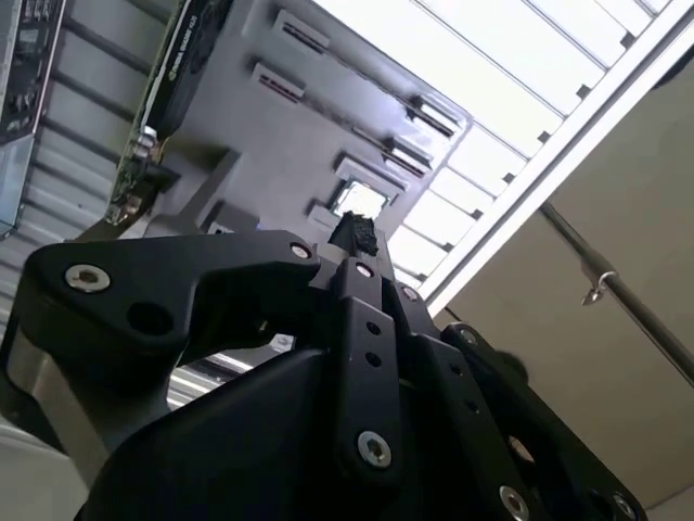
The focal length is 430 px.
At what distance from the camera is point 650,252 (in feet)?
4.46

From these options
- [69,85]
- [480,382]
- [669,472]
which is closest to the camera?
[480,382]

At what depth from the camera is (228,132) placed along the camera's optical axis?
326mm

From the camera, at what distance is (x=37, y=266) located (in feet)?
0.22

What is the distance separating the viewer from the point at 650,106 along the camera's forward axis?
1.12 meters

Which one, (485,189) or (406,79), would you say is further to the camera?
(485,189)

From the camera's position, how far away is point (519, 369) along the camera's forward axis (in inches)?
64.60

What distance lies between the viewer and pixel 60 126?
0.33m

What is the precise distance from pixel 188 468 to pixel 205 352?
41 mm

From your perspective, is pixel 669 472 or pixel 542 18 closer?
pixel 542 18

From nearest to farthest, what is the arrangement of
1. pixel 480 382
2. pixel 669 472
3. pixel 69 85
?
pixel 480 382 < pixel 69 85 < pixel 669 472

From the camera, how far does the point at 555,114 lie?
12.83 inches

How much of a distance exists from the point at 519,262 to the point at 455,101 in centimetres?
116.1

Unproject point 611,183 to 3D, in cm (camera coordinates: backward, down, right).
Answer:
(-123.2, -21.9, 76.9)

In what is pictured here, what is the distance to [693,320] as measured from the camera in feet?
4.99

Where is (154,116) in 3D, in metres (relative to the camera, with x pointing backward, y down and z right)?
(-0.250, -0.084, -0.112)

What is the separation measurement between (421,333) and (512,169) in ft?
0.94

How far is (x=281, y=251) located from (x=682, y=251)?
5.453 feet

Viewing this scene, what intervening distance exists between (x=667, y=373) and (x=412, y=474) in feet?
6.79

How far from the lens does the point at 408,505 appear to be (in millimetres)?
65

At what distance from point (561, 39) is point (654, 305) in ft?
5.02

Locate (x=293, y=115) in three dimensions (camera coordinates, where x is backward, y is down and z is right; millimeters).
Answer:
(-320, -108, -39)

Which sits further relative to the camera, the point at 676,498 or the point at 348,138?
the point at 676,498
